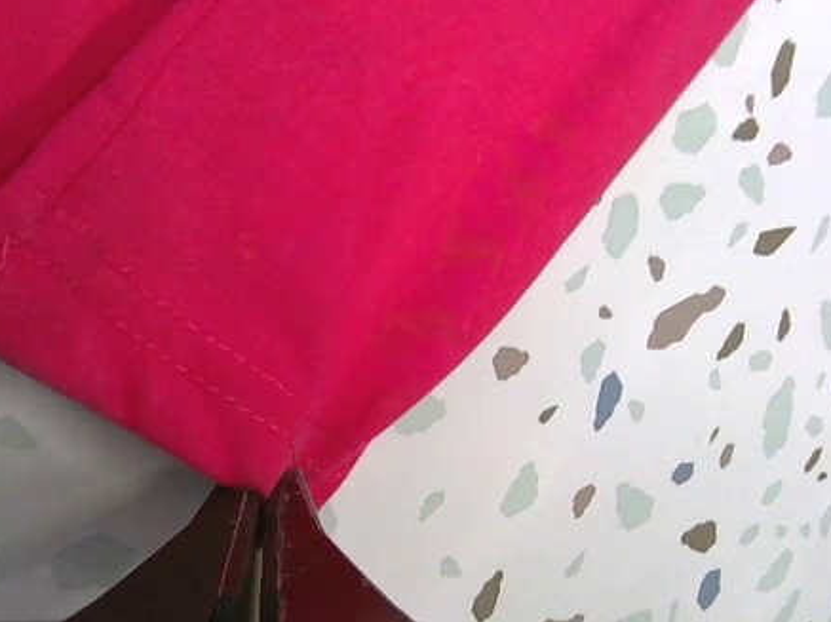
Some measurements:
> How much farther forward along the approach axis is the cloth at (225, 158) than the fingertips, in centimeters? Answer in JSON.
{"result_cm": 3.3}
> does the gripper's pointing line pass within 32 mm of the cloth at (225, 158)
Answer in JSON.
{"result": false}
